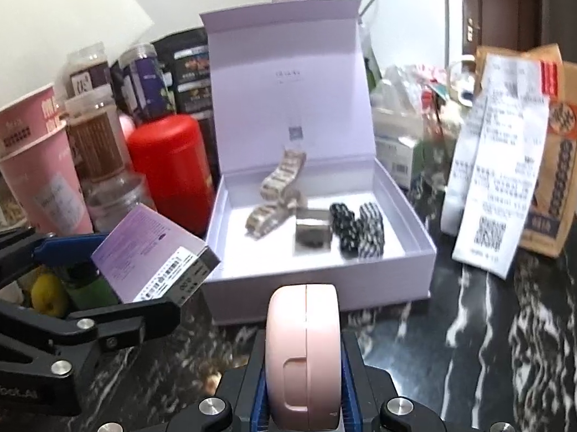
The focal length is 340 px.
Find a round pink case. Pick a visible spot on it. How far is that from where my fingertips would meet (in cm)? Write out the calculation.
Where the fingertips would meet: pixel (309, 344), depth ≈ 12.9 cm
Round pink case: pixel (305, 354), depth ≈ 8.8 cm
Forward = object depth - fingertip depth = 8.8 - 12.9 = -4.1 cm
Right of the fingertips ≈ -0.1 cm
Down from the fingertips ≈ -0.9 cm
Straight-line distance = √(forward² + right² + down²) = √((-4.1)² + (-0.1)² + (-0.9)²) = 4.2 cm
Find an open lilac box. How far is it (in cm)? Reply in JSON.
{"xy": [402, 277], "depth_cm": 31.4}
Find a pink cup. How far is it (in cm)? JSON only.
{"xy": [36, 166], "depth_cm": 23.2}
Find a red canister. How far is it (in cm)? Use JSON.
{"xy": [172, 166], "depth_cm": 38.3}
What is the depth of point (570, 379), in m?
0.229
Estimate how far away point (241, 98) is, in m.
0.443
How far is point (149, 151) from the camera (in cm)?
36.5
